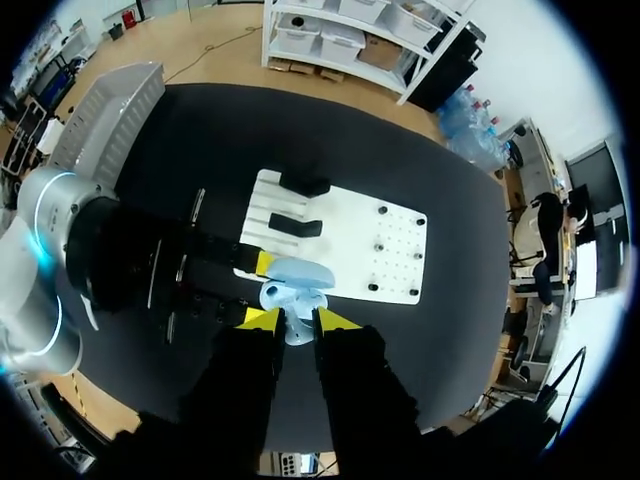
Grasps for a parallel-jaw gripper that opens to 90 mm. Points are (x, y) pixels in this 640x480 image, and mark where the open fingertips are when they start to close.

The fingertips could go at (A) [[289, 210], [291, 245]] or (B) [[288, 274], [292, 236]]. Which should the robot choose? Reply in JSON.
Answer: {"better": "A", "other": "misses"}

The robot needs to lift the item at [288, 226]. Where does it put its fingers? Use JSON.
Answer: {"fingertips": [[290, 243], [296, 213]]}

